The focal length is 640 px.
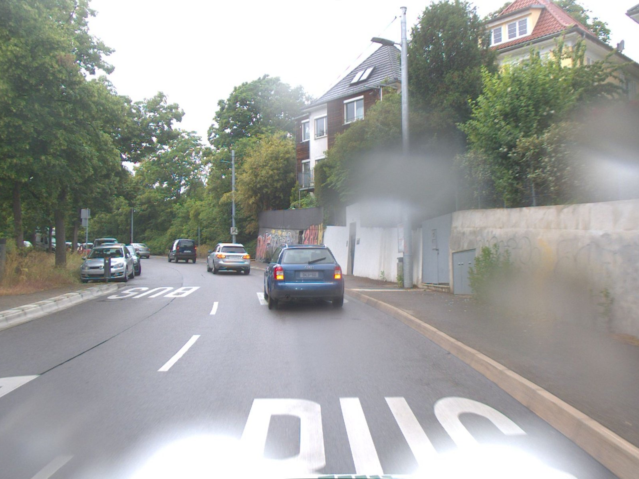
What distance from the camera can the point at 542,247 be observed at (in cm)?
1185

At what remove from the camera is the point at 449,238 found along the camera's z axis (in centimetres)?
1771

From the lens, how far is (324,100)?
155 feet

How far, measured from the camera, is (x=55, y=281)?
23.3 metres

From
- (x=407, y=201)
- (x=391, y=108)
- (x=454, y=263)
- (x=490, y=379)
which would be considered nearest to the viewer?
(x=490, y=379)

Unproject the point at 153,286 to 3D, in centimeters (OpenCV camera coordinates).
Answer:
(-571, 155, 2238)

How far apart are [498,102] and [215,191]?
152 ft

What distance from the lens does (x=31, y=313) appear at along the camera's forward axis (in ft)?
47.9

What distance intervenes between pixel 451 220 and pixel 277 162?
31749mm

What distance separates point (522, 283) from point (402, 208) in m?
8.60

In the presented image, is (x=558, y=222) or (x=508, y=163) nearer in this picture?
(x=558, y=222)

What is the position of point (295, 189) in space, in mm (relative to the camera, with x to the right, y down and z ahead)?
(-1759, -3500, 47404)

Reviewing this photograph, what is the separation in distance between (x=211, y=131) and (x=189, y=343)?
59.1m

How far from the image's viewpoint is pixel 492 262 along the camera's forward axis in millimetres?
14082

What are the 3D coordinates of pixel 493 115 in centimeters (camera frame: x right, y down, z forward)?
(380, -258, 1393)

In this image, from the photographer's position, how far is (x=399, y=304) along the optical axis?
45.9ft

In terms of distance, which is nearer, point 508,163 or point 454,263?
point 508,163

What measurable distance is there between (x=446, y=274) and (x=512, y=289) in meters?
5.99

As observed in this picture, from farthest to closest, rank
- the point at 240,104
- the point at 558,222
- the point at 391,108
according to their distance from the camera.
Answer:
the point at 240,104, the point at 391,108, the point at 558,222

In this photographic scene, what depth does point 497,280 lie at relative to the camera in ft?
43.2

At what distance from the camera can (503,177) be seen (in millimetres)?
13500

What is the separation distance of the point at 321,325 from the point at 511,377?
5.66 meters

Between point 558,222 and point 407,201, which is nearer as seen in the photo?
point 558,222
